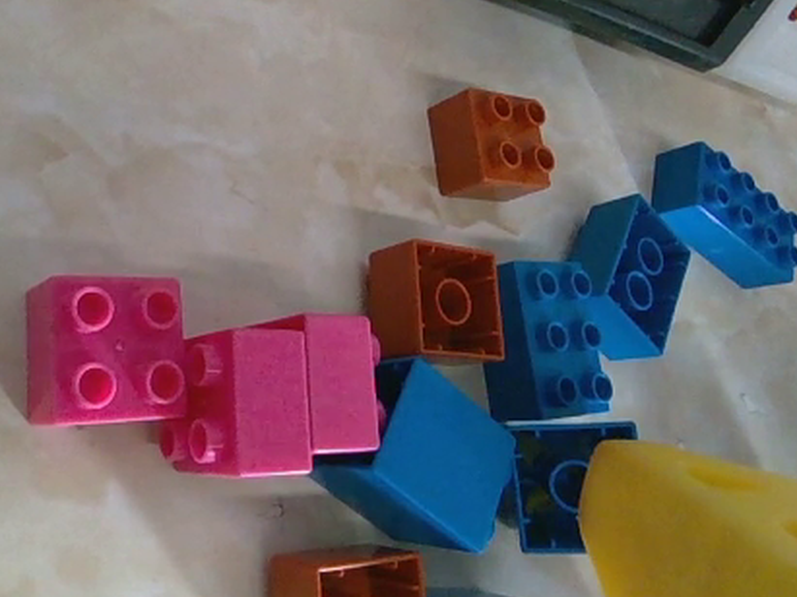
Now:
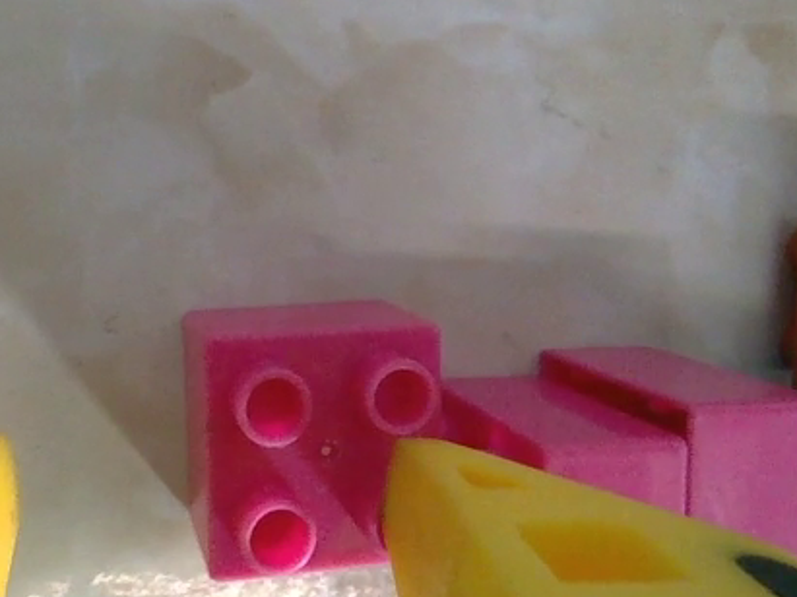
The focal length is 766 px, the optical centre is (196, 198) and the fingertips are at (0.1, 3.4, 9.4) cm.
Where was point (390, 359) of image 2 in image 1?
[154, 287]
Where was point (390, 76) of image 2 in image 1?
[146, 165]
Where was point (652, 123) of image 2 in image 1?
[289, 205]
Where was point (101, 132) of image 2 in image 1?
out of view
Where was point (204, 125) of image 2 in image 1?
[40, 178]
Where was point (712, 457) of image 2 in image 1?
[316, 341]
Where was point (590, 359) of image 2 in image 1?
[262, 321]
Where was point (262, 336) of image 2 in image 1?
[85, 275]
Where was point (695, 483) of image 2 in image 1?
[309, 354]
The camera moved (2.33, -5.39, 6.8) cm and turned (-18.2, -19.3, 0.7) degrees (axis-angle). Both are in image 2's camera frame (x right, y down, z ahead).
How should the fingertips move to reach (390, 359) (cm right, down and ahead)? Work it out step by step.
Match in image 1: (154, 287)
Lens distortion: small
Without the rotation = (154, 287) rotated by (18.2, 19.3, -0.7) degrees = (421, 36)
Disparity in y = 36 - 359 = -323 px
Pixels from centre = 36 - 198 = -162 px
Depth = (focal length * move down - pixels from centre * move ahead) / disparity = (766 * (-5.39) - (-162) * 6.8) / (-323) = (-4128.74 - (-1101.6)) / (-323) = -3027.14 / (-323) = 9.4 cm
Right of the camera = (x - centre x) * depth / focal length = (390 - 196) * 9.4 / 766 = 2.4 cm
Down from the camera = (y - centre y) * depth / focal length = (359 - 198) * 9.4 / 766 = 2.0 cm
From the fingertips = (right, down, depth) - fingertips = (2.4, 2.0, 9.4) - (0.1, 3.4, 9.4) = (2.3, -1.4, 0.0) cm
Would the fingertips close on that exact spot? maybe
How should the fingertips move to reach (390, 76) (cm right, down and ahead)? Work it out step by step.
Match in image 1: (146, 165)
Lens distortion: small
Without the rotation = (146, 165) rotated by (18.2, 19.3, -0.7) degrees = (415, -101)
Disparity in y = -101 - 76 = -177 px
Pixels from centre = -101 - 198 = -299 px
Depth = (focal length * move down - pixels from centre * move ahead) / disparity = (766 * (-5.39) - (-299) * 6.8) / (-177) = (-4128.74 - (-2033.2)) / (-177) = -2095.54 / (-177) = 11.8 cm
Right of the camera = (x - centre x) * depth / focal length = (390 - 196) * 11.8 / 766 = 3.0 cm
Down from the camera = (y - centre y) * depth / focal length = (76 - 198) * 11.8 / 766 = -1.9 cm
From the fingertips = (right, down, depth) - fingertips = (3.0, -1.9, 11.8) - (0.1, 3.4, 9.4) = (2.9, -5.3, 2.4) cm
Would the fingertips close on that exact spot? no
